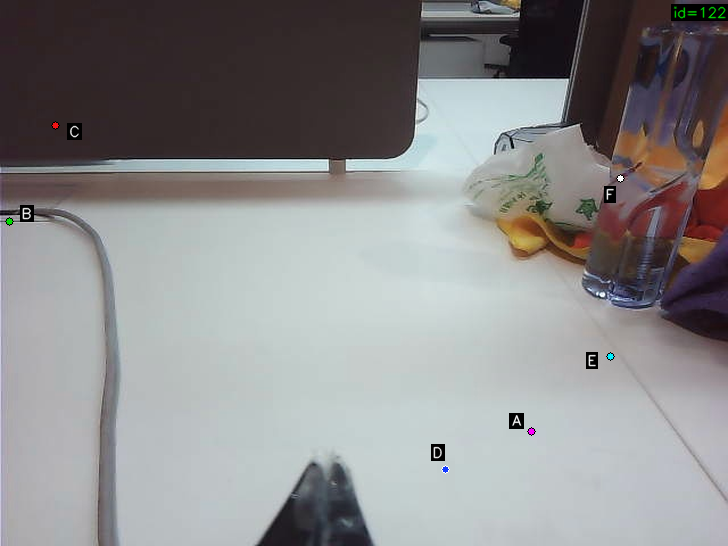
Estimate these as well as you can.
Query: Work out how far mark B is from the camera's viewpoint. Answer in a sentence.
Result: Looking through the camera, mark B is about 0.556 m away.
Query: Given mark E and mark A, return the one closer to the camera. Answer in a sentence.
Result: Between mark A and mark E, the nearer to the camera turns out to be mark A.
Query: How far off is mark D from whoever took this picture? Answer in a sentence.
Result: The distance from the camera to mark D is 0.280 m.
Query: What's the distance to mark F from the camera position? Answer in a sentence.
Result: The distance between the camera and mark F comes out to 0.380 m.
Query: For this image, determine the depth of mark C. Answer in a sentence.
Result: The picture puts mark C at a depth of 0.623 m.
